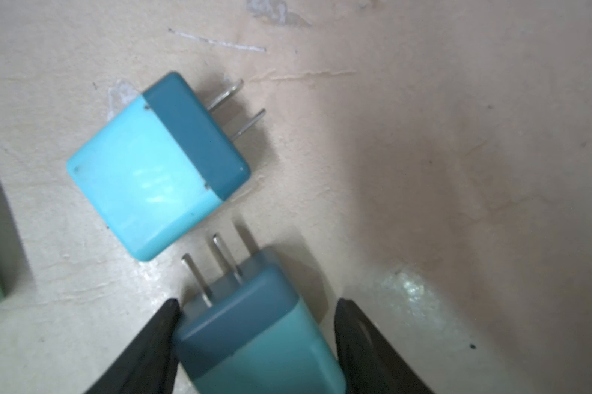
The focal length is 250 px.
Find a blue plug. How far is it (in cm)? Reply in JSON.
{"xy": [160, 167], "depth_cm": 7.5}
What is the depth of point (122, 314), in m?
0.101
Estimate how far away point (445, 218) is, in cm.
10.9
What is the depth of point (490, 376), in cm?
10.8
